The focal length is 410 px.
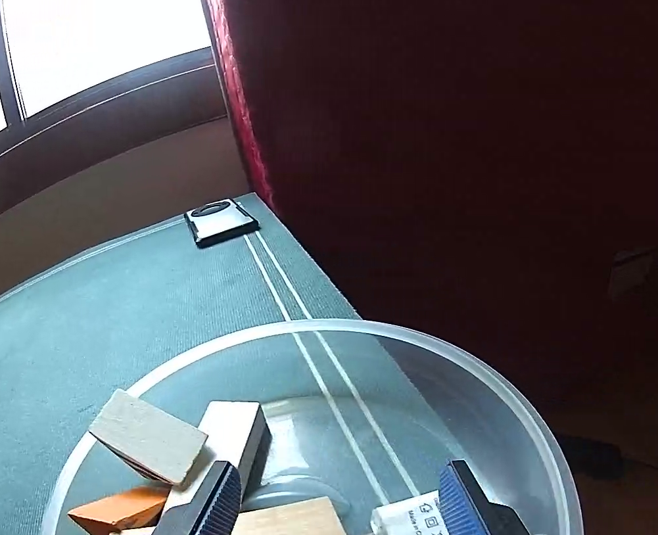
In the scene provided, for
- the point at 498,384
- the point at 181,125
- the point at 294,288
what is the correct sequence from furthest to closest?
1. the point at 181,125
2. the point at 294,288
3. the point at 498,384

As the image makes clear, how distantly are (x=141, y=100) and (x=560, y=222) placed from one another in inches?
33.32

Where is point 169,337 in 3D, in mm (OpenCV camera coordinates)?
(-127, 51, 301)

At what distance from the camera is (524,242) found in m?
0.719

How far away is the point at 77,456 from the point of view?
0.158m

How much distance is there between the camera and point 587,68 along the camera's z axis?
2.116ft

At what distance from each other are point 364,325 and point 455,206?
478mm

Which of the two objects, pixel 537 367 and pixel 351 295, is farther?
pixel 537 367

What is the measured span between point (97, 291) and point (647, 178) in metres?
1.198

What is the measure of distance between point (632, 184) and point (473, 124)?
1.791 ft

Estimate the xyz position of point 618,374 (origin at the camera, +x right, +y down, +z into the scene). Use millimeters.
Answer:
(902, 279, 995)

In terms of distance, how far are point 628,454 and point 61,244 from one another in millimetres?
1411

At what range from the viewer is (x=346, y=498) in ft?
0.520

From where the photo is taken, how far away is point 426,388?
0.205 metres

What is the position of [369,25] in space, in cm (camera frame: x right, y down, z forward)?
(5.1, -34.8, 50.0)

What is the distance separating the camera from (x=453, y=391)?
188mm

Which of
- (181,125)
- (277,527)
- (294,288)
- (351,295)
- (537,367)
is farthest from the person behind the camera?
(537,367)

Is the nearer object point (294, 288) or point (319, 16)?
point (294, 288)

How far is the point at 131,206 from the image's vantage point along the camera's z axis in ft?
2.384

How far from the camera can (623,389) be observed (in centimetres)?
94.0

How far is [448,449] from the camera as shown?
17.5 cm

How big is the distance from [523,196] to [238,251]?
20.85 inches
